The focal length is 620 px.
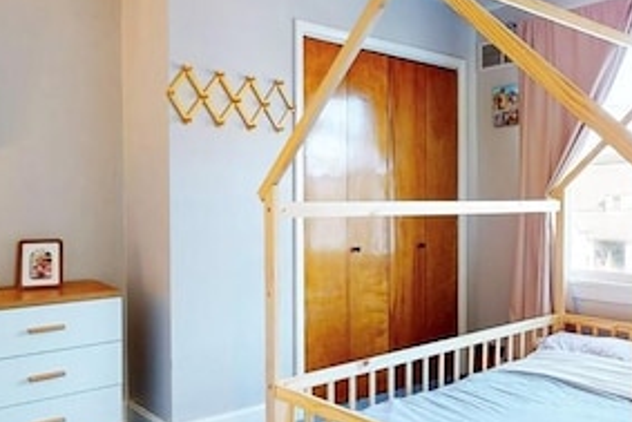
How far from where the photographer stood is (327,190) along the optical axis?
3517 mm

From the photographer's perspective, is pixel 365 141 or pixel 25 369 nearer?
pixel 25 369

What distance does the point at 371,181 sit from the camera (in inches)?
145

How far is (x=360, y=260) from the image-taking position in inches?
144

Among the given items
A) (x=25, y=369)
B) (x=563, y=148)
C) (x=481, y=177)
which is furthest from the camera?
(x=481, y=177)

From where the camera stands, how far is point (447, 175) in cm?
400

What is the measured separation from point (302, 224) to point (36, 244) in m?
1.26

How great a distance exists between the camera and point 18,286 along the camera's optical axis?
10.3ft

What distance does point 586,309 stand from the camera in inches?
132

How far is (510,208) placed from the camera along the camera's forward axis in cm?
277

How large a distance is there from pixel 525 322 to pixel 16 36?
2865 millimetres

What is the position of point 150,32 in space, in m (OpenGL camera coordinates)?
(-0.77, 0.87, -3.15)

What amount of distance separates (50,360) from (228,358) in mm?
781

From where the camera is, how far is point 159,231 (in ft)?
10.2

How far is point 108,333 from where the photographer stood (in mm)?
2924

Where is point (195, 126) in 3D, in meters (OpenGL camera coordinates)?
(-0.55, 0.40, -3.07)

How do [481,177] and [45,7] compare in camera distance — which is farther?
[481,177]

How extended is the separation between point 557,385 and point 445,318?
1.44 meters

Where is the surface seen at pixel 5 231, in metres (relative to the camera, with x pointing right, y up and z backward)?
(-1.43, -0.09, -3.18)

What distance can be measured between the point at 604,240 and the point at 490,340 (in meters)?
1.01

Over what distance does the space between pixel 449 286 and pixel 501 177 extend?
0.80 m

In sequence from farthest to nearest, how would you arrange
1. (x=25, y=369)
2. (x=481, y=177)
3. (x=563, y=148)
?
1. (x=481, y=177)
2. (x=563, y=148)
3. (x=25, y=369)

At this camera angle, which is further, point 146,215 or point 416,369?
point 416,369
